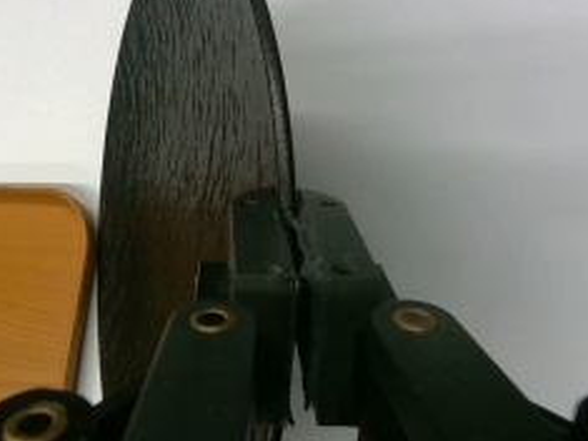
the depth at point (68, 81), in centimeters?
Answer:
Point (68, 81) sits about 31.2 centimeters away.
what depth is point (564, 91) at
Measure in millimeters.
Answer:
It's 222 millimeters away.
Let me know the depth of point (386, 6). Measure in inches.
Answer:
9.9 inches, roughly.
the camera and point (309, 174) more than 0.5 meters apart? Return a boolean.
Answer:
false
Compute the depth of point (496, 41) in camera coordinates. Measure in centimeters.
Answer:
The depth is 23.4 centimeters.
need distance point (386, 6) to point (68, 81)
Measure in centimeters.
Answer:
roughly 18.8 centimeters
